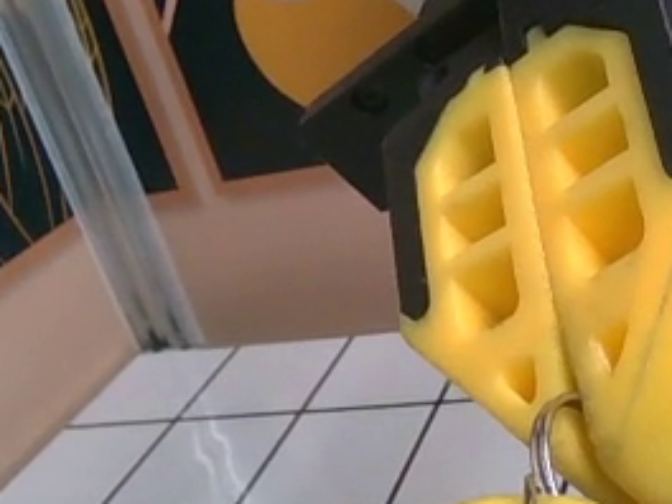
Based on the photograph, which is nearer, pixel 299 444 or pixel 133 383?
pixel 299 444

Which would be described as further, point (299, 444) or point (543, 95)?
point (299, 444)

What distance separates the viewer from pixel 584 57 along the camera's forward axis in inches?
5.28

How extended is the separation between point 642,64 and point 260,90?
2.282 feet

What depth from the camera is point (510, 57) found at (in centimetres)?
14.6

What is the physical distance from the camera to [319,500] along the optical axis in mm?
598

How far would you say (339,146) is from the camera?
18.6 centimetres

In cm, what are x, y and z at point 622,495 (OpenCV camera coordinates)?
(3.2, 2.7, 11.2)

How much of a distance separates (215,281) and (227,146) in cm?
13.1

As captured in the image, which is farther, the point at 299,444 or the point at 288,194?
the point at 288,194

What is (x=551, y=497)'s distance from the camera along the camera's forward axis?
0.293ft

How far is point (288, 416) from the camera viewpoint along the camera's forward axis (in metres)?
0.697

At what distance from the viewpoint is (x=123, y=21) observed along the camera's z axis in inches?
32.39

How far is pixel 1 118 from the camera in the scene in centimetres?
82.7

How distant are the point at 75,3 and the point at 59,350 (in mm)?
275

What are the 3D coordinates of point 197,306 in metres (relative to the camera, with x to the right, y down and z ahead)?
(-0.118, 0.047, 0.930)

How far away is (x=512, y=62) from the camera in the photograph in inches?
5.71

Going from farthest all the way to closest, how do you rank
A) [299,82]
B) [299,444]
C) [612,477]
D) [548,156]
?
[299,82]
[299,444]
[548,156]
[612,477]

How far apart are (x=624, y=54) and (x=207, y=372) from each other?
0.693 meters

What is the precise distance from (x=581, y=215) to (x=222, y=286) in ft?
2.604

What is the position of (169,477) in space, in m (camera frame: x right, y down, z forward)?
(-0.102, 0.142, 0.678)

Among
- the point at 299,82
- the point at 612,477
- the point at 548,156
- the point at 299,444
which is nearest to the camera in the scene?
the point at 612,477

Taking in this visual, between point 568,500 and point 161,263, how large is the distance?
841mm
